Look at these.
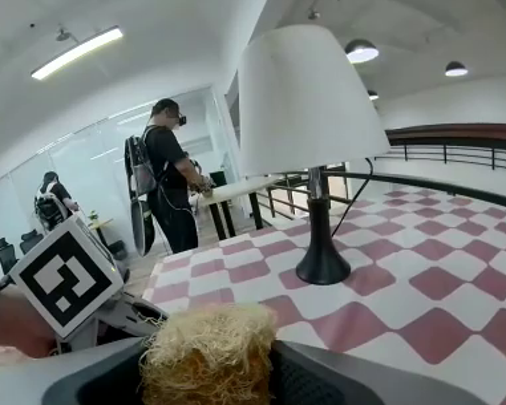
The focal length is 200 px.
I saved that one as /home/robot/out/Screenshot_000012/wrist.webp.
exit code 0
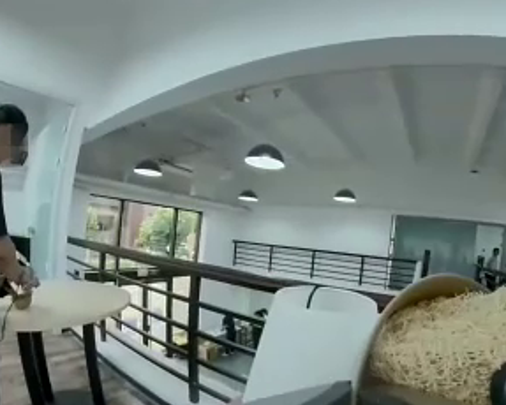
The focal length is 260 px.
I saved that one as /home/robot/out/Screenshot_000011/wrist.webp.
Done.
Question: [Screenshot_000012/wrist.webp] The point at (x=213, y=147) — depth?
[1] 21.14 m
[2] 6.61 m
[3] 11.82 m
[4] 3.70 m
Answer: [4]

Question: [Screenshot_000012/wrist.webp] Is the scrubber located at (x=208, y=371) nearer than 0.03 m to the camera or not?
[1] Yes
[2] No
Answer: [2]

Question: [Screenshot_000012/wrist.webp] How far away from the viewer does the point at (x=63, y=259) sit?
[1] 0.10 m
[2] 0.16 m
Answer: [1]

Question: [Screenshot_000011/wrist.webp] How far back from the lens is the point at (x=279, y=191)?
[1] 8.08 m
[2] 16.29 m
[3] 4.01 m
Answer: [1]

